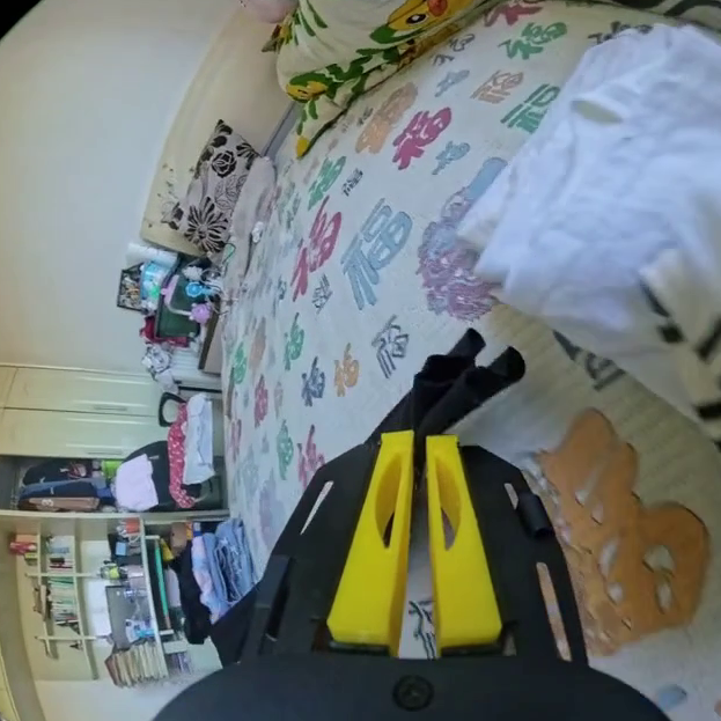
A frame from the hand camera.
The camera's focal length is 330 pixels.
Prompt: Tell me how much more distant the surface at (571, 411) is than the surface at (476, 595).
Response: 0.135m

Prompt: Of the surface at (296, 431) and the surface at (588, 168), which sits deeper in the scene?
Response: the surface at (296, 431)

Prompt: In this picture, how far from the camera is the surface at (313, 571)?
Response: 0.064m

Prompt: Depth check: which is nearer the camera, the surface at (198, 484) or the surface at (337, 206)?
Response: the surface at (337, 206)

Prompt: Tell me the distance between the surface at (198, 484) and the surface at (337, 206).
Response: 1.531m

